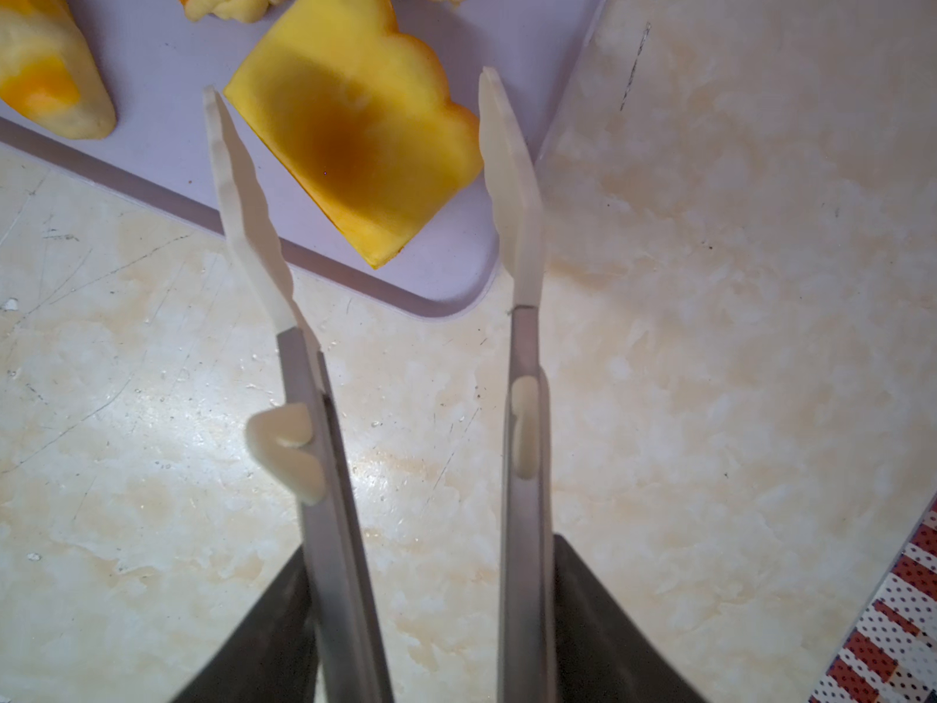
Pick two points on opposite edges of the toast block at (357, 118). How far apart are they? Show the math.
Actual span ≈ 8.0 cm
Edges: (291, 175), (435, 52)
Span in the image = √((435 − 291)² + (175 − 52)²) = 189 px
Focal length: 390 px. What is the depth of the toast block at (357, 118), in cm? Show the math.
Distance = focal length × actual span ÷ span in the image = 390 × 8.0 ÷ 189 = 16.5 cm
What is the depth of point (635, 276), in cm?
24.0
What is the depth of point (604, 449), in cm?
26.3
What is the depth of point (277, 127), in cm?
16.4
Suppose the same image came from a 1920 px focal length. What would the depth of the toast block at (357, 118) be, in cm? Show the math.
Distance = focal length × actual span ÷ span in the image = 1920 × 8.0 ÷ 189 = 81.3 cm
